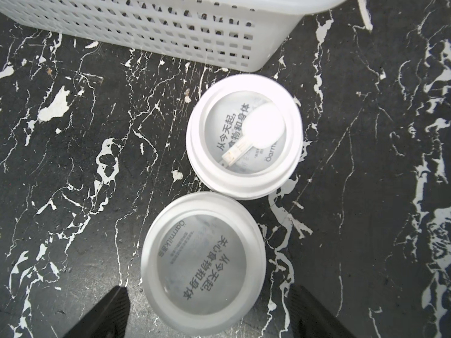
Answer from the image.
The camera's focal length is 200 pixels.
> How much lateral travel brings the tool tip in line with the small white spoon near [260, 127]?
Right 3.1 cm
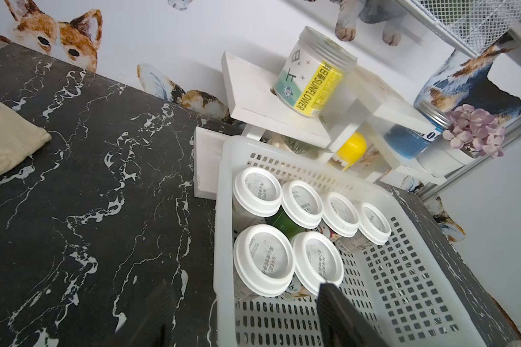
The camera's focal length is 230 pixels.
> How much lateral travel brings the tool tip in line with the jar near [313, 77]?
Right 8.6 cm
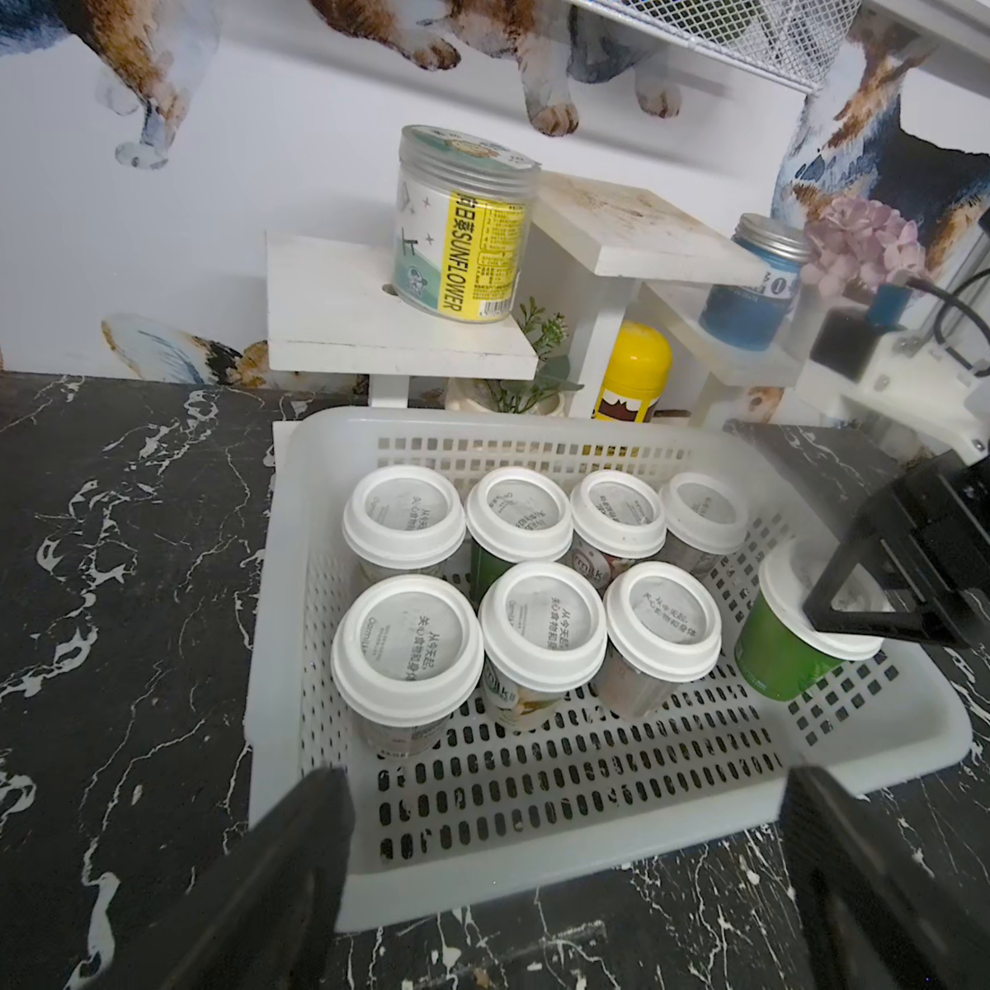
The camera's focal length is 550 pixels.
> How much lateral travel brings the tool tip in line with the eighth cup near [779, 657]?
Right 13.1 cm
